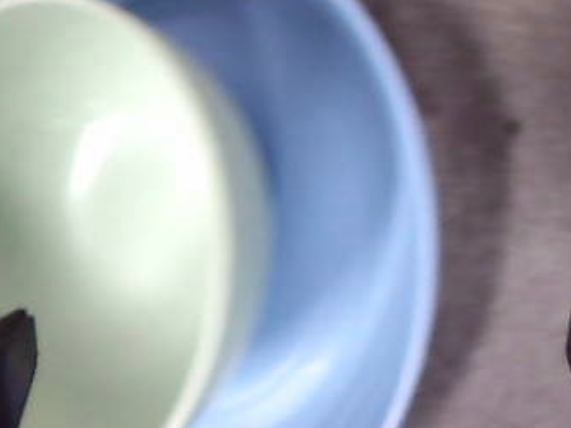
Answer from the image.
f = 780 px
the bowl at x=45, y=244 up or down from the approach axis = down
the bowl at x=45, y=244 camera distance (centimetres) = 27.5
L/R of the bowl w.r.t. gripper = left
